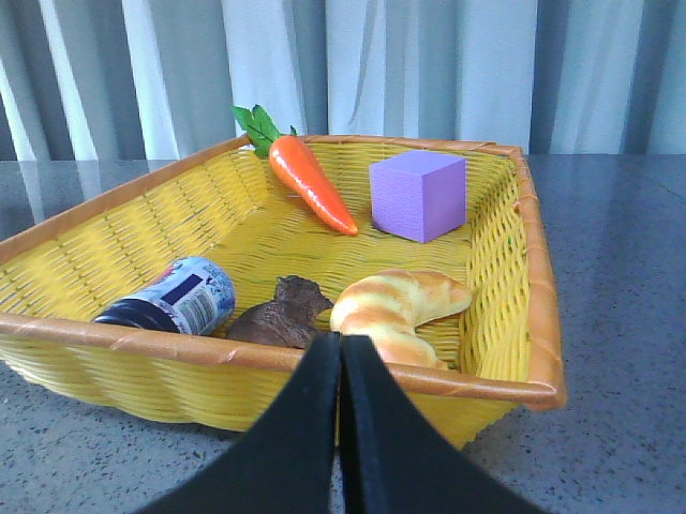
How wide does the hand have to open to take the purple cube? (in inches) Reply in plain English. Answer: About 3.2 inches, judging by the image.
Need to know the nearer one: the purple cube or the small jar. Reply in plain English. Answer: The small jar, it seems.
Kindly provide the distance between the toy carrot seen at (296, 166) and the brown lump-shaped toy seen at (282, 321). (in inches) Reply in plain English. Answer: It's about 9.6 inches.
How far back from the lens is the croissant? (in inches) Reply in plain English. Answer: Roughly 11.3 inches.
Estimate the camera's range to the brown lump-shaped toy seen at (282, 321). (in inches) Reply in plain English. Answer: The camera is 11.2 inches from the brown lump-shaped toy seen at (282, 321).
